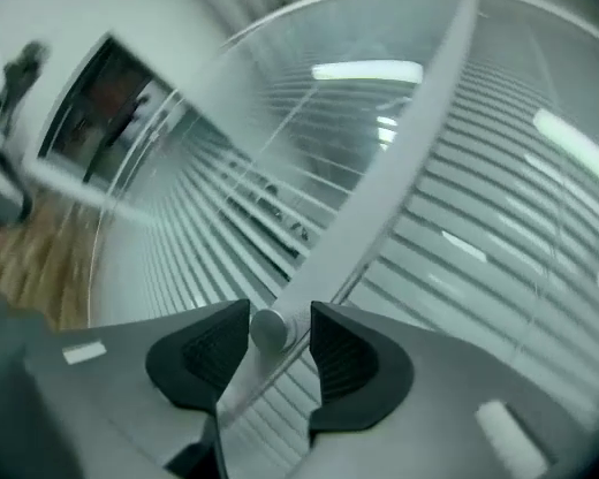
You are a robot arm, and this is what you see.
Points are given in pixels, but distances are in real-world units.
dist the spot at pixel (176, 342) to the spot at pixel (212, 279)?
Answer: Approximately 19.2 centimetres
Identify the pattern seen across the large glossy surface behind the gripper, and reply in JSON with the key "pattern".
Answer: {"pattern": "stripes"}
Give me the range from the camera to the small round metal knob at (270, 327).
Answer: Approximately 12.1 centimetres
From the small round metal knob at (270, 327), how far is the spot at pixel (414, 112)?
Answer: Approximately 23.0 centimetres
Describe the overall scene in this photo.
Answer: A gripper with two dark jaws is positioned around a small round knob on a pale bar. Behind it is a large glossy, pale surface with many stripes and bright light reflections. A dark framed area and a patch of brown, wood-like floor are visible at the left.
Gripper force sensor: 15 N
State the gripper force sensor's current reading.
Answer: 15 N
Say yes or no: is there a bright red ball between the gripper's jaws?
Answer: No, there is no red ball between the jaws.
